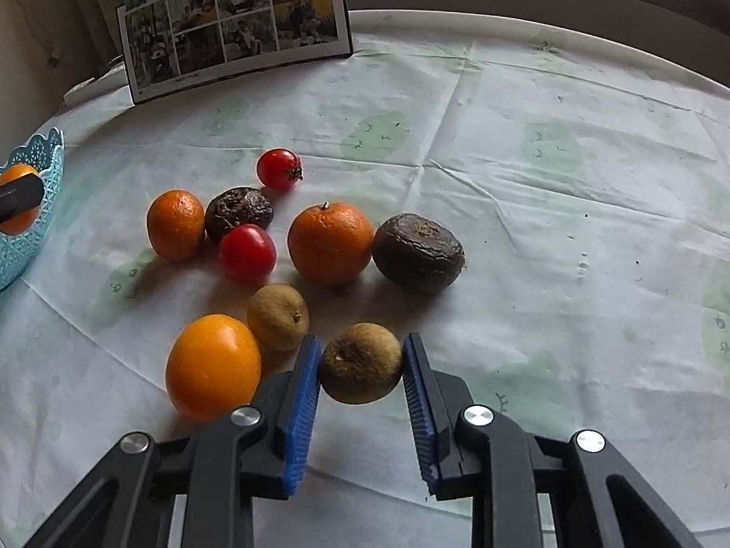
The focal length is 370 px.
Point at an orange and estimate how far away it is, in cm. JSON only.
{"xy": [214, 360], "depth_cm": 12.2}
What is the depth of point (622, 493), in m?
0.047
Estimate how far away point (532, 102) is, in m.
0.266
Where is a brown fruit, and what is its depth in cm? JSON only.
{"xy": [359, 369], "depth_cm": 10.5}
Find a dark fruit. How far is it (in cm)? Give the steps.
Position in the image: (413, 251)
Opposite edges: (377, 230), (456, 276)
Size in the image = sqrt((456 - 377)^2 + (276 - 230)^2) = 91 px
Physical size: about 3.9 cm
Depth = focal length * physical size / size in the image = 370 * 3.9 / 91 = 15.9 cm
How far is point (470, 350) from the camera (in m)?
0.145
